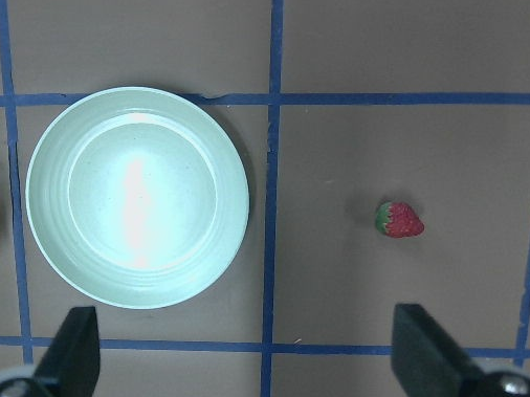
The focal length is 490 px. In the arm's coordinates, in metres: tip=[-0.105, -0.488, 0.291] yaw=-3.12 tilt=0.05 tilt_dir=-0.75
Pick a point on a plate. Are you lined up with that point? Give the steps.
Plate: at (139, 200)
Spot straight below the gripper: (241, 187)
Offset right in the picture ≈ -0.092 m
Offset up in the picture ≈ -0.012 m
Picture right, in the arm's axes = (cos(yaw), sin(yaw)) = (cos(-3.12), sin(-3.12)) = (-1.000, -0.022)
Picture up, in the arm's axes = (-sin(yaw), cos(yaw)) = (0.022, -1.000)
Move = offset right × picture right + offset up × picture up = -0.092 × (-1.000, -0.022) + (-0.012) × (0.022, -1.000) = (0.092, 0.014) m
New position = tip + move = (-0.105, -0.488) + (0.092, 0.014) = (-0.013, -0.474) m
Length of the move = √(0.092² + 0.014²) = 0.093 m
Lined up (within 0.02 m)? 0.093 ≥ 0.02, so no
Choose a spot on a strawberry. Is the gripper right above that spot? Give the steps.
Strawberry: at (397, 221)
Spot straight below the gripper: (241, 187)
Offset right in the picture ≈ 0.131 m
Offset up in the picture ≈ -0.028 m
Picture right, in the arm's axes = (cos(yaw), sin(yaw)) = (cos(-3.12), sin(-3.12)) = (-1.000, -0.022)
Picture up, in the arm's axes = (-sin(yaw), cos(yaw)) = (0.022, -1.000)
Move = offset right × picture right + offset up × picture up = 0.131 × (-1.000, -0.022) + (-0.028) × (0.022, -1.000) = (-0.132, 0.025) m
New position = tip + move = (-0.105, -0.488) + (-0.132, 0.025) = (-0.237, -0.463) m
Length of the move = √((-0.132)² + 0.025²) = 0.134 m
Lined up (within 0.02 m)? 0.134 ≥ 0.02, so no
